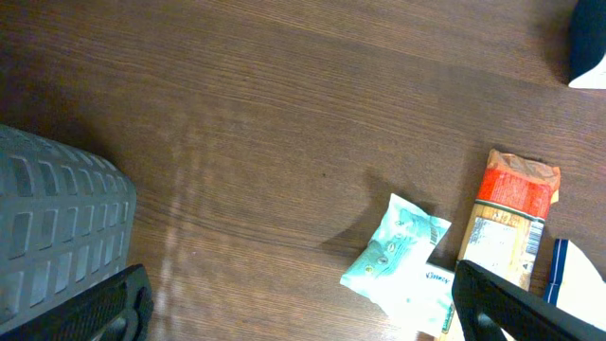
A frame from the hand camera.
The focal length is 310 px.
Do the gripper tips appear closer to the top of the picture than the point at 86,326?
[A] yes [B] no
[A] yes

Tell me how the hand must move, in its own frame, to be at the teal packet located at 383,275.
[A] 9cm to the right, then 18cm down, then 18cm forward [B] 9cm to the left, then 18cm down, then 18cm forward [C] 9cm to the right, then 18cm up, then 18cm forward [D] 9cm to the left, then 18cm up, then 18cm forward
[A] 9cm to the right, then 18cm down, then 18cm forward

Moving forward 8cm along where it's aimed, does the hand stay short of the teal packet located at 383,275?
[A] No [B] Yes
[B] Yes

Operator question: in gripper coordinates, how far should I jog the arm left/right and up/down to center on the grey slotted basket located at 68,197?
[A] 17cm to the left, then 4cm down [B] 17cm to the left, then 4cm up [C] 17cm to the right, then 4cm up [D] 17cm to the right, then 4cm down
[A] 17cm to the left, then 4cm down

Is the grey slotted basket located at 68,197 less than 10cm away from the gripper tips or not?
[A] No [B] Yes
[A] No

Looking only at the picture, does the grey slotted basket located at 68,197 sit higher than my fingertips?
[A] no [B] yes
[B] yes

